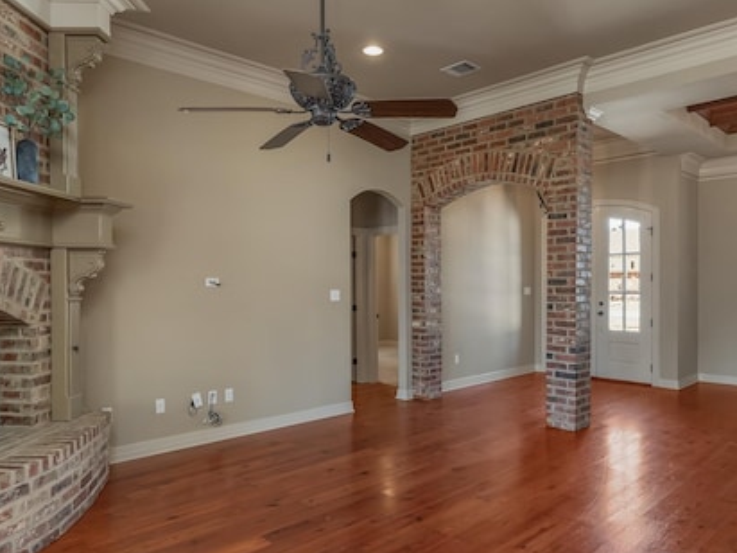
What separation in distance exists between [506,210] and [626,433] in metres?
3.68

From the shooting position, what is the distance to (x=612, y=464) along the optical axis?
12.5ft

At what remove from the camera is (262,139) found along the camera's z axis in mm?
4794

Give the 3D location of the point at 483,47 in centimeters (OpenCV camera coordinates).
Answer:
(90, -177, 425)

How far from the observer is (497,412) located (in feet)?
17.7

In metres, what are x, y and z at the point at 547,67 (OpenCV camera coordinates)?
(1.54, -1.78, 4.65)

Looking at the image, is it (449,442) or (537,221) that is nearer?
(449,442)

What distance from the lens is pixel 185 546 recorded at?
271 centimetres

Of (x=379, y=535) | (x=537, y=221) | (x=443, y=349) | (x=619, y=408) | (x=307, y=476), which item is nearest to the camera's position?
(x=379, y=535)

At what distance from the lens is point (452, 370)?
659cm

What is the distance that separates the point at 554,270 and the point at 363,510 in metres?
2.81

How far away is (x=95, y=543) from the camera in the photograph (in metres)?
2.75

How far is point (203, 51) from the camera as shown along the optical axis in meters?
4.36

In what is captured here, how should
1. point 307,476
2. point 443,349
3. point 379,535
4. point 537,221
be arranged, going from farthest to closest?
point 537,221
point 443,349
point 307,476
point 379,535

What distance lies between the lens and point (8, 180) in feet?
9.12

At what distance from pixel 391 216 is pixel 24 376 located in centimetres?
465

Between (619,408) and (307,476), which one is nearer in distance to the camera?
(307,476)

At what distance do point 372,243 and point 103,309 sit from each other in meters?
3.85

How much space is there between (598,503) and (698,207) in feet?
17.8

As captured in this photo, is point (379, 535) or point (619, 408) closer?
point (379, 535)

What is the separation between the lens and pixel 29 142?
311 centimetres

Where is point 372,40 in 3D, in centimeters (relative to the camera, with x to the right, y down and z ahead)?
(4, -175, 413)

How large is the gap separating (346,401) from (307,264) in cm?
143
